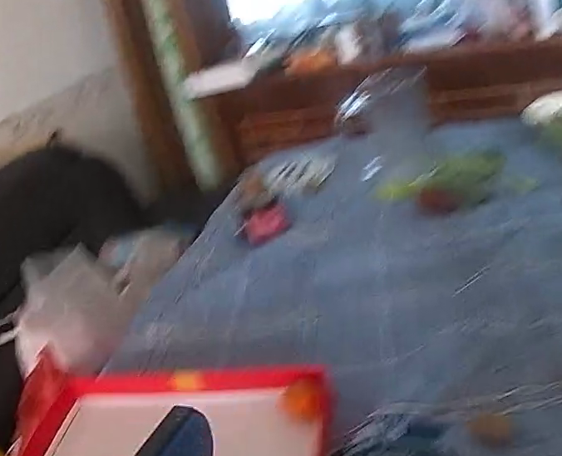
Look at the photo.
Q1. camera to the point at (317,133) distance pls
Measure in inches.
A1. 51.7 inches

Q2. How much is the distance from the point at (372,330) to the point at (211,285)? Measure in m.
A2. 0.213 meters

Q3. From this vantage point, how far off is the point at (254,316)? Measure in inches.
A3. 19.6 inches

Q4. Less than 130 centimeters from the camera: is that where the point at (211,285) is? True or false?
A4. true

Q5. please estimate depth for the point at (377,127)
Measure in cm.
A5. 62.7 centimeters

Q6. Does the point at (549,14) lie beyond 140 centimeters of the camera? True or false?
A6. false

